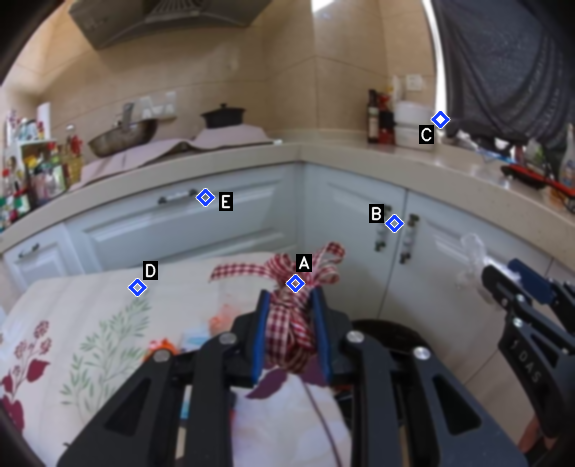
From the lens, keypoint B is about four hundred fifty-eight millimetres away.
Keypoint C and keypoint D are one thousand one hundred ninety-one millimetres apart.
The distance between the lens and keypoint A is one hundred seventeen millimetres.
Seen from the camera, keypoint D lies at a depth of three hundred nineteen millimetres.
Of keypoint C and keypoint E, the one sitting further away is keypoint C.
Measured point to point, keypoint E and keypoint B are five hundred ten millimetres apart.
